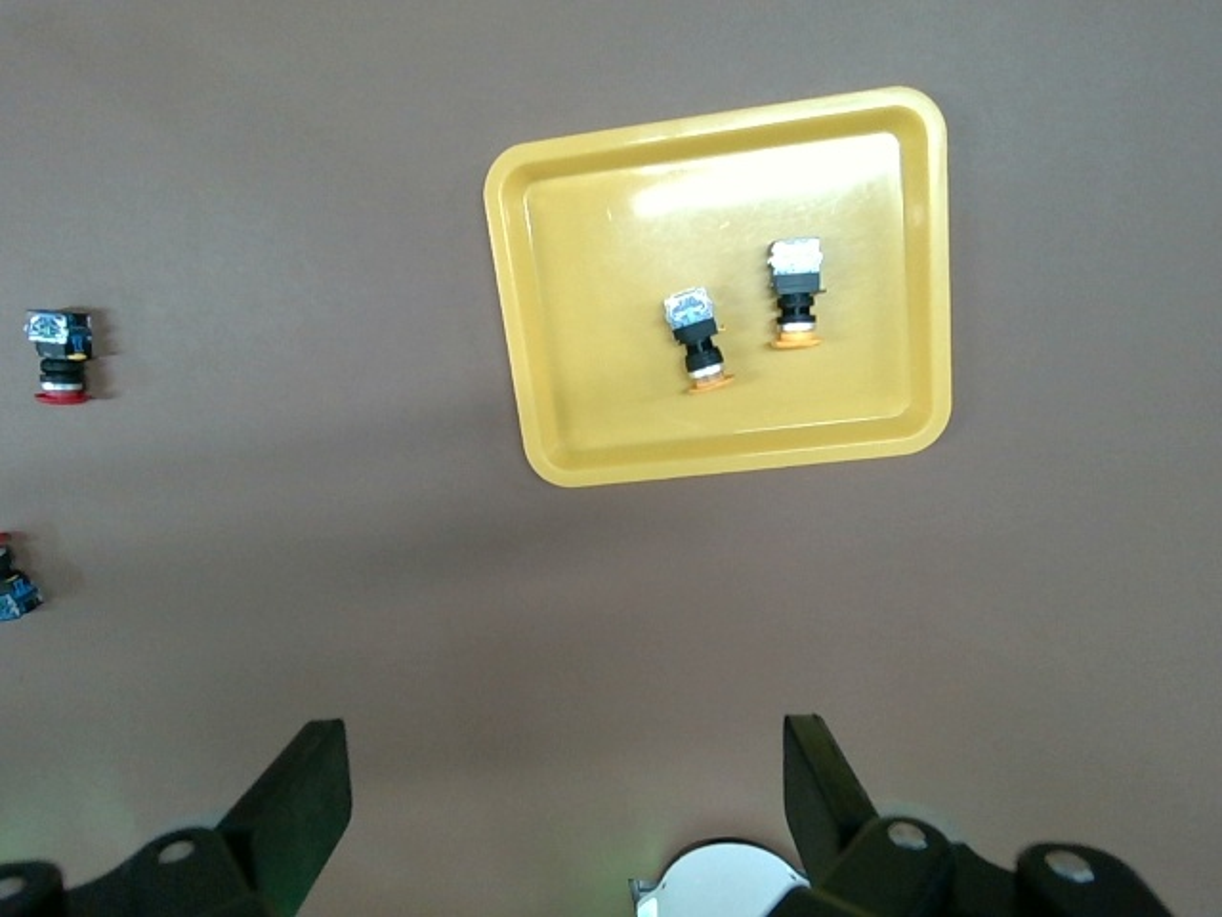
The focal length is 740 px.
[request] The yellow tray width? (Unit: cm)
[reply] Approximately 33.2cm.
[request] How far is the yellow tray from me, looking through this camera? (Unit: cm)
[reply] Approximately 57.6cm.
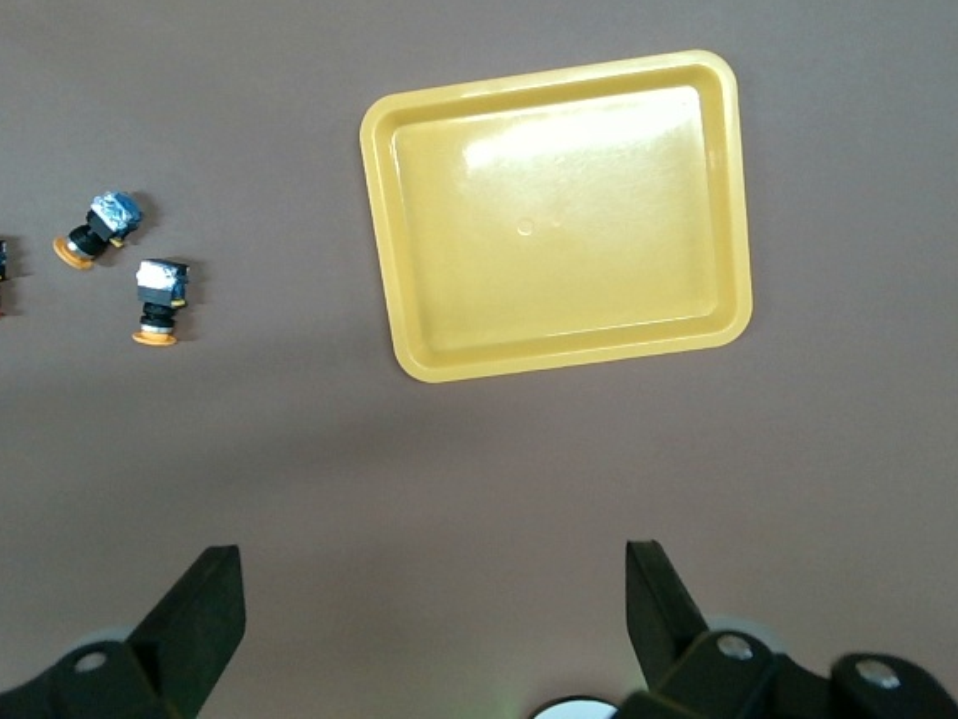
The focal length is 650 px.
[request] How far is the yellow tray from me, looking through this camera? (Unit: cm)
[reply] Approximately 61.3cm.
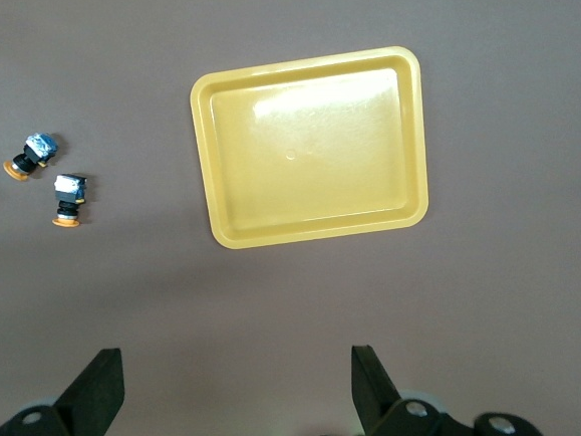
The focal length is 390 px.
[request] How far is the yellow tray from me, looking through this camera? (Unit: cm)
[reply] Approximately 60.5cm.
